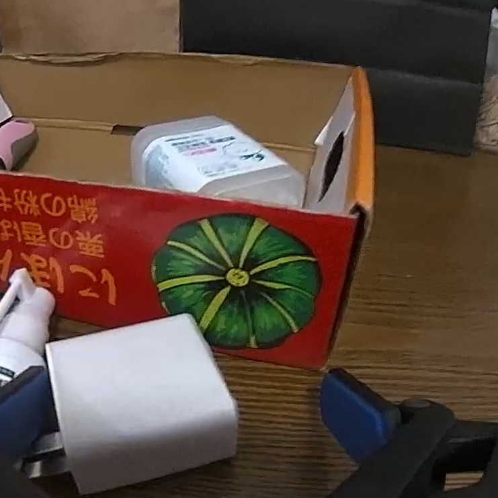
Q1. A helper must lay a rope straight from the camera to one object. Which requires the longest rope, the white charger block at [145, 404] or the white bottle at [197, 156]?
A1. the white bottle

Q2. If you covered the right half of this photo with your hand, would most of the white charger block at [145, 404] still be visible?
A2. yes

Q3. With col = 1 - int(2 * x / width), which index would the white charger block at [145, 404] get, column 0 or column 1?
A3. column 1

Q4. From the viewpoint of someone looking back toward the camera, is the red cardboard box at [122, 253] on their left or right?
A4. right

